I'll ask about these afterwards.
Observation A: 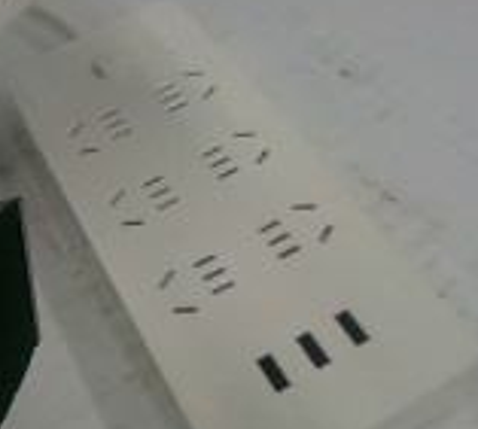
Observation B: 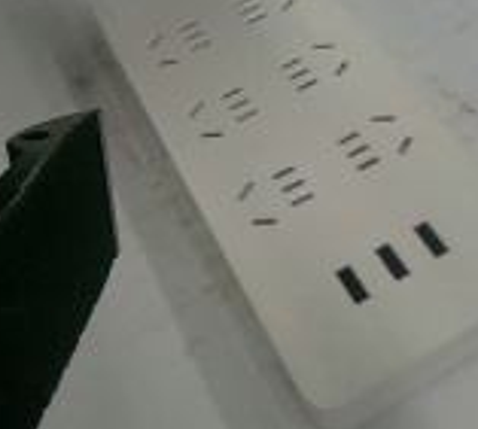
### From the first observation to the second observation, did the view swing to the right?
No.

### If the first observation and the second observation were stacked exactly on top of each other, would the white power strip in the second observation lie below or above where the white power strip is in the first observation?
Above.

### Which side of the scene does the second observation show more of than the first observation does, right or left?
Left.

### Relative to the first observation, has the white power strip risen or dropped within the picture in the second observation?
Risen.

